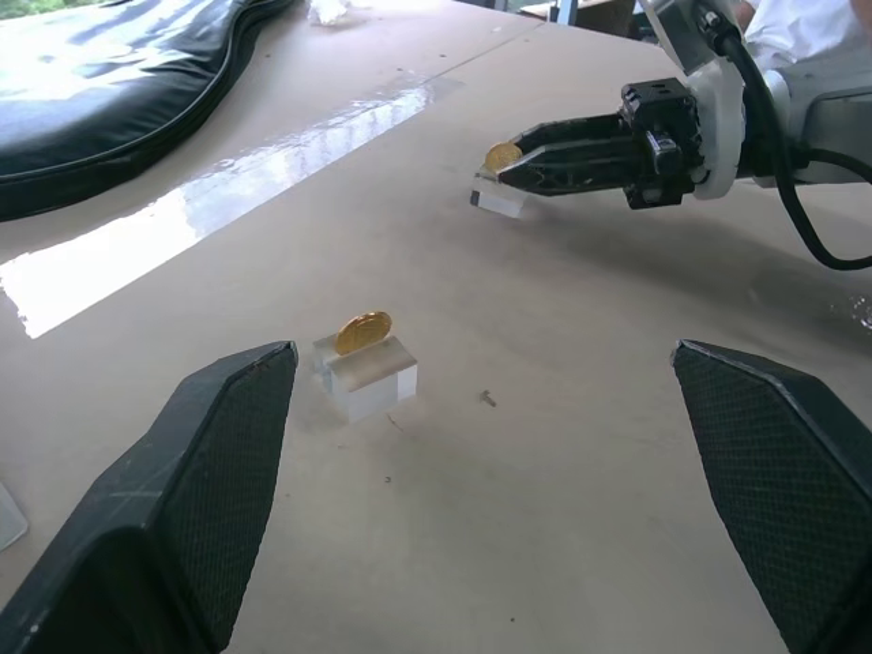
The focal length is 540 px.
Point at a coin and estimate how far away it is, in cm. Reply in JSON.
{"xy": [364, 330], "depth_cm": 19.1}
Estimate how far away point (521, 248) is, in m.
0.278
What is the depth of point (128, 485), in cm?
5.9
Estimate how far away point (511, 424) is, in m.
0.196
